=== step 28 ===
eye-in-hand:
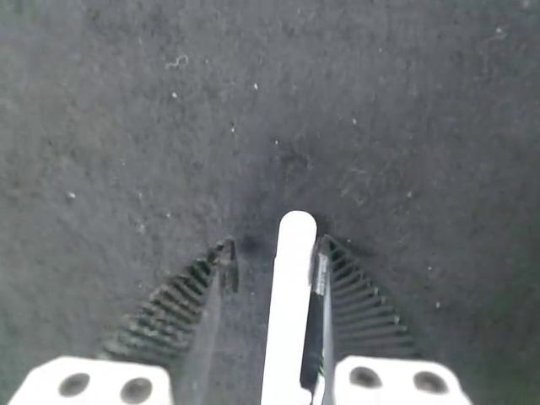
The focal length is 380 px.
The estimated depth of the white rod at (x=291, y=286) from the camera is 12.1 centimetres.
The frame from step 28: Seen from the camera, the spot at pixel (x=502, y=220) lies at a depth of 11.9 centimetres.
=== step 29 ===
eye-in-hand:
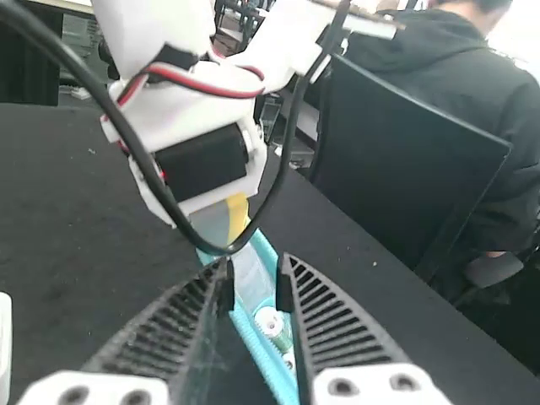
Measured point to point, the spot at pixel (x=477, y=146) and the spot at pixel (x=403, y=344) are 34.6 centimetres apart.
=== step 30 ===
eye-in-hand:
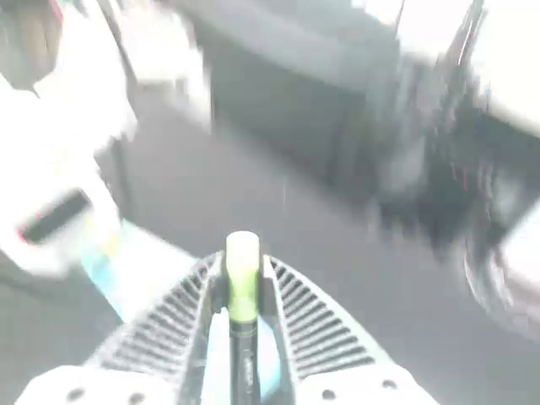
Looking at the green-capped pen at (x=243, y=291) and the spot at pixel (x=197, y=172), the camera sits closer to the green-capped pen at (x=243, y=291).
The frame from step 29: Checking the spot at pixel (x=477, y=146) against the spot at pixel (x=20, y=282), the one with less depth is the spot at pixel (x=20, y=282).
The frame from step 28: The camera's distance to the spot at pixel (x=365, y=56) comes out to 10.9 centimetres.
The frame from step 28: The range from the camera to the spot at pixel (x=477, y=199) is 11.8 centimetres.
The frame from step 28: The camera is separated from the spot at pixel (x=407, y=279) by 12.6 centimetres.
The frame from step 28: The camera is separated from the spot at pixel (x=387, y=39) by 10.8 centimetres.
